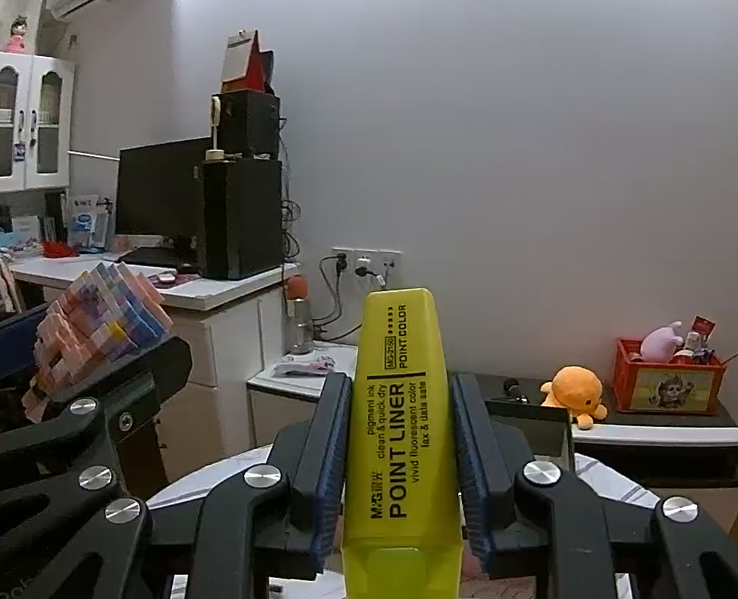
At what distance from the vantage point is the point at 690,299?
4.066ft

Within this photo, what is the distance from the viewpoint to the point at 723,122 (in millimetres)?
1075

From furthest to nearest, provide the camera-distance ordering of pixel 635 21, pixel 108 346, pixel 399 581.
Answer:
pixel 635 21 > pixel 108 346 > pixel 399 581

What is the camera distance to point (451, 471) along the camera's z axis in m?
0.096

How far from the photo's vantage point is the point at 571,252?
4.415 feet

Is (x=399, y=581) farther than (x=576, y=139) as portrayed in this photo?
No

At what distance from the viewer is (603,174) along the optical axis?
1.259m

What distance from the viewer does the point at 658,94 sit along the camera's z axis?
3.728ft

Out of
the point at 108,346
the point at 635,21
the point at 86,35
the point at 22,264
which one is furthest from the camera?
the point at 86,35

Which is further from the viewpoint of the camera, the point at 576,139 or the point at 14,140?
the point at 14,140

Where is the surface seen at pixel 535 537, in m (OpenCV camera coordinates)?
(0.026, 0.039, 0.065)

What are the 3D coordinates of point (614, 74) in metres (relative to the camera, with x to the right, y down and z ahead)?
(0.751, -0.685, 1.172)

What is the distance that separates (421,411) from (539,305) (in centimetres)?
141.5

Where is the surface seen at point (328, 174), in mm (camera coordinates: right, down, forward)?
(-140, -425, 1563)

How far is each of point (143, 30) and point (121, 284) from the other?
7.407 feet

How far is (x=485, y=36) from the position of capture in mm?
1281

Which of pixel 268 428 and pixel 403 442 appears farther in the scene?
pixel 268 428

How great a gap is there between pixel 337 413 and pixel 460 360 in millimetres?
1492

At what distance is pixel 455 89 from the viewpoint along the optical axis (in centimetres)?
135.4

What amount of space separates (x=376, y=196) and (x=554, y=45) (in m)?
0.770

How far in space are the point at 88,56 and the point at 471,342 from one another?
235.0 cm

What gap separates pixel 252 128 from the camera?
135.7cm

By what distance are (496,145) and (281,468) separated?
1.426 meters
